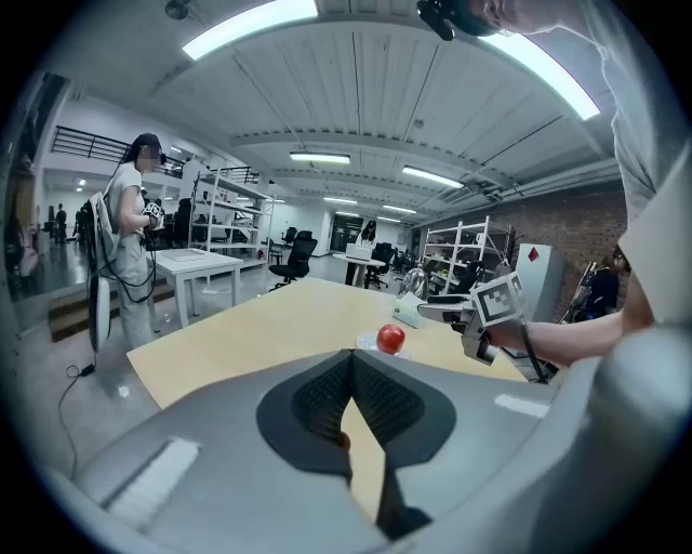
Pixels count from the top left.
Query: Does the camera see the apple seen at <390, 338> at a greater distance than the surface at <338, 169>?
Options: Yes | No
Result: No
